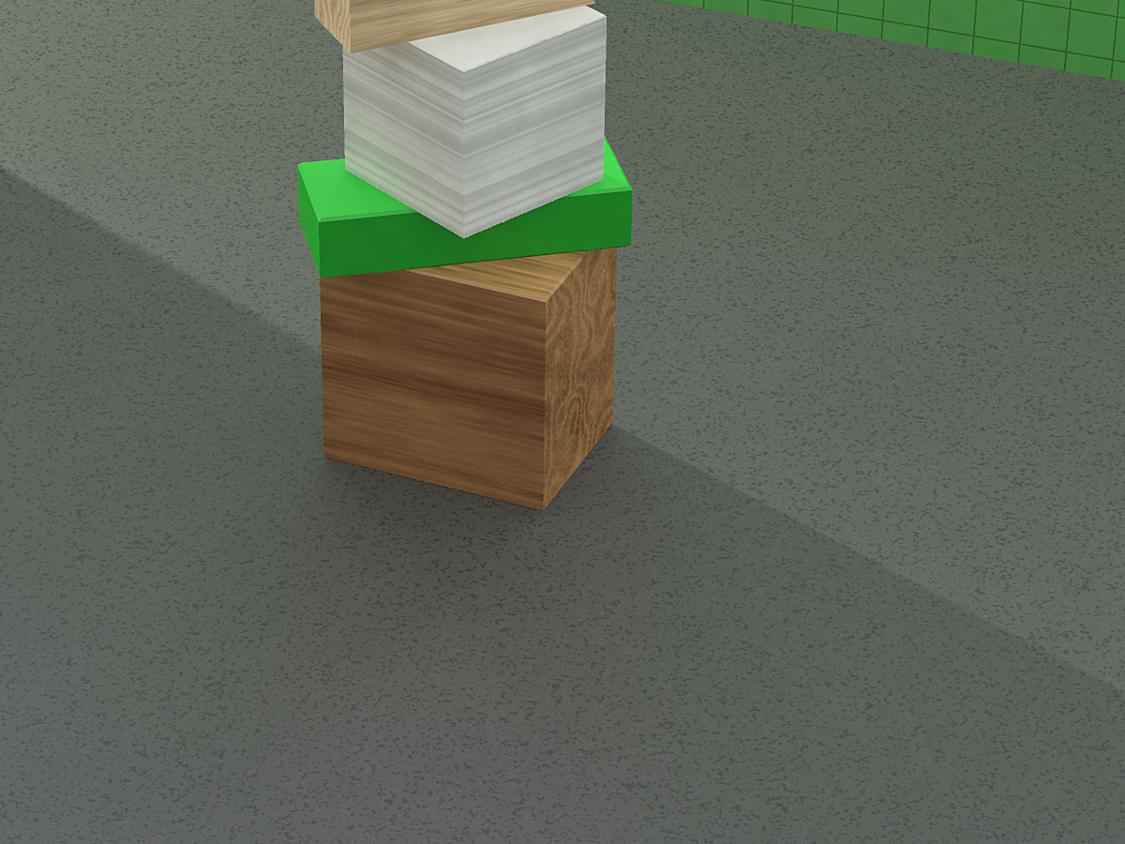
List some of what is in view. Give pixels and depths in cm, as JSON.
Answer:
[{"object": "cube", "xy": [481, 117], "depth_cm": 125.7}]

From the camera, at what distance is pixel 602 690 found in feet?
4.093

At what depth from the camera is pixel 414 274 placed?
1305 mm

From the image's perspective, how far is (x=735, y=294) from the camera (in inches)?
57.47

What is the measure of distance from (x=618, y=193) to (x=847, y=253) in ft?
0.663

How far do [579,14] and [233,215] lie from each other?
0.270 m

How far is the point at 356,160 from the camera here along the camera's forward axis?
1306 millimetres

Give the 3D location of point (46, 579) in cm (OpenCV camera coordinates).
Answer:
(-17.1, 5.2, 129.6)

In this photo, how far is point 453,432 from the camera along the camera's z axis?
4.370 feet

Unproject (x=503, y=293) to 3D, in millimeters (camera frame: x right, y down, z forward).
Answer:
(-19, -42, 1294)

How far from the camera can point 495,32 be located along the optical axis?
1266mm

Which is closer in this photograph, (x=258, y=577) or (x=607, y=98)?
(x=258, y=577)

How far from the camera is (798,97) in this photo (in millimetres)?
1596

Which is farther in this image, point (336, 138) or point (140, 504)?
point (336, 138)

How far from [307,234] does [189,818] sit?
22.3 centimetres

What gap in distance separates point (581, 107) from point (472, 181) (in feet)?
0.160

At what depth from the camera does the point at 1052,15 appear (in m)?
1.893

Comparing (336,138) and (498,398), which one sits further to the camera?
(336,138)
